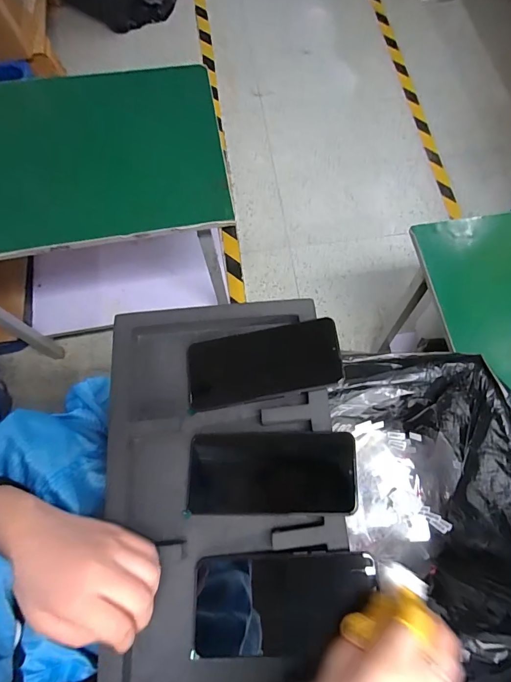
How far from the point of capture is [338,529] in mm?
353

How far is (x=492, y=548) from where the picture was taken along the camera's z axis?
48.0cm

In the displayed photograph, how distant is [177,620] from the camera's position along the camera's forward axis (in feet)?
1.195

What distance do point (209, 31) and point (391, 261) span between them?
1.278 meters

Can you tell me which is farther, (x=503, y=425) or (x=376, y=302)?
(x=376, y=302)

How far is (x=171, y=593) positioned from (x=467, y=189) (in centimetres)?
146.9

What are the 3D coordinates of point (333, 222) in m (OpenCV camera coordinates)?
(0.262, -0.391, 1.268)

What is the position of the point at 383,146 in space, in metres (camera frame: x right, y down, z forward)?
(0.472, -0.704, 1.377)

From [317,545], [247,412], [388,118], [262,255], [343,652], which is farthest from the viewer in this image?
[388,118]

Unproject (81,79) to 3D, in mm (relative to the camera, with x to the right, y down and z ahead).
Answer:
(-348, -534, 854)

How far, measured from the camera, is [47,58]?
1.476 metres

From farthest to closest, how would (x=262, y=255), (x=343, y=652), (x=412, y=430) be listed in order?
(x=262, y=255) > (x=412, y=430) > (x=343, y=652)

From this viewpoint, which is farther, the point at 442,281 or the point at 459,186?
the point at 459,186

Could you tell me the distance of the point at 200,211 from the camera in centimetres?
67.8

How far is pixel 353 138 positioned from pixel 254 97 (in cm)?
43.7

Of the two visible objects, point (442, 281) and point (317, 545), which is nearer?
point (317, 545)

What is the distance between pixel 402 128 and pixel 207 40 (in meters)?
0.896

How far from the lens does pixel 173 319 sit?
0.441 metres

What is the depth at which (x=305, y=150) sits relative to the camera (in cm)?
141.0

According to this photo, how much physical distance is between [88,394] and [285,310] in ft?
0.932

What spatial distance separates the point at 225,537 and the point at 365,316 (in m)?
0.918

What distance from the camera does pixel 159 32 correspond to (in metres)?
1.718

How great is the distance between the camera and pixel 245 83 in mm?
1540
